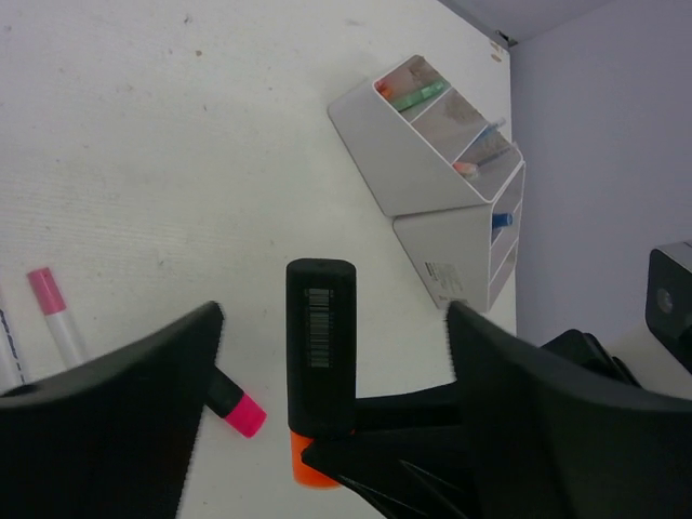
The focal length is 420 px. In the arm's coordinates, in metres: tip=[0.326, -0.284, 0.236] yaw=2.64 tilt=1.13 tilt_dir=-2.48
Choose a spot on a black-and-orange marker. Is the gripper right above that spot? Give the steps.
Black-and-orange marker: at (320, 285)
Spot straight below the gripper: (329, 332)
Gap right in the picture ~ -0.008 m
Gap up in the picture ~ 0.016 m
Picture right, in the arm's axes = (cos(yaw), sin(yaw)) = (cos(2.64), sin(2.64)) = (-0.877, 0.481)
Picture up, in the arm's axes = (-sin(yaw), cos(yaw)) = (-0.481, -0.877)
Move = gap right * picture right + gap up * picture up = -0.008 * (-0.877, 0.481) + 0.016 * (-0.481, -0.877) = (-0.001, -0.018) m
New position = tip + move = (0.326, -0.284) + (-0.001, -0.018) = (0.325, -0.302) m
Distance to move = sqrt((-0.001)**2 + (-0.018)**2) = 0.018 m
Lined up (within 0.02 m)? 0.018 < 0.02, so yes
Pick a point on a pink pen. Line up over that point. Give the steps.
Pink pen: at (66, 334)
Spot straight below the gripper: (329, 332)
Gap right in the picture ~ -0.049 m
Gap up in the picture ~ -0.005 m
Picture right, in the arm's axes = (cos(yaw), sin(yaw)) = (cos(2.64), sin(2.64)) = (-0.877, 0.481)
Picture up, in the arm's axes = (-sin(yaw), cos(yaw)) = (-0.481, -0.877)
Move = gap right * picture right + gap up * picture up = -0.049 * (-0.877, 0.481) + (-0.005) * (-0.481, -0.877) = (0.045, -0.019) m
New position = tip + move = (0.326, -0.284) + (0.045, -0.019) = (0.371, -0.303) m
Distance to move = sqrt(0.045**2 + (-0.019)**2) = 0.049 m
Lined up before the move (within 0.02 m)? 0.049 >= 0.02, so no
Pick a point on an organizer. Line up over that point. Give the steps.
Organizer: at (404, 154)
Spot straight below the gripper: (329, 332)
Gap right in the picture ~ 0.210 m
Gap up in the picture ~ 0.169 m
Picture right, in the arm's axes = (cos(yaw), sin(yaw)) = (cos(2.64), sin(2.64)) = (-0.877, 0.481)
Picture up, in the arm's axes = (-sin(yaw), cos(yaw)) = (-0.481, -0.877)
Move = gap right * picture right + gap up * picture up = 0.210 * (-0.877, 0.481) + 0.169 * (-0.481, -0.877) = (-0.265, -0.047) m
New position = tip + move = (0.326, -0.284) + (-0.265, -0.047) = (0.061, -0.331) m
Distance to move = sqrt((-0.265)**2 + (-0.047)**2) = 0.269 m
Lined up before the move (within 0.02 m)? 0.269 >= 0.02, so no
